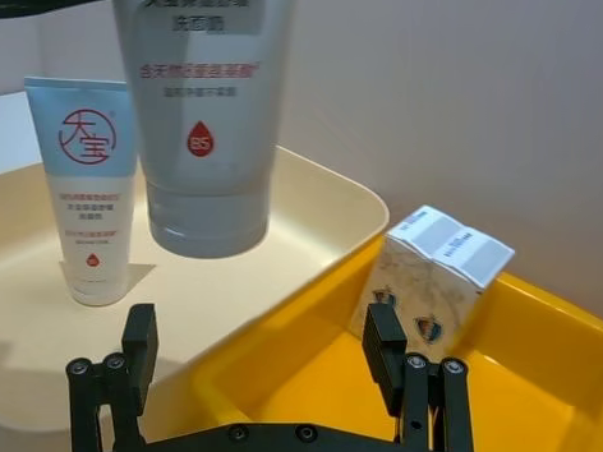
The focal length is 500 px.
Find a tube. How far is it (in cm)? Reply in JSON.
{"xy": [82, 119], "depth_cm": 33.1}
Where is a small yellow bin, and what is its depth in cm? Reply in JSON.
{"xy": [553, 372], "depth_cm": 35.7}
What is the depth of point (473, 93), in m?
0.36
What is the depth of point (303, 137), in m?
0.48
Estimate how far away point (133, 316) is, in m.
0.16
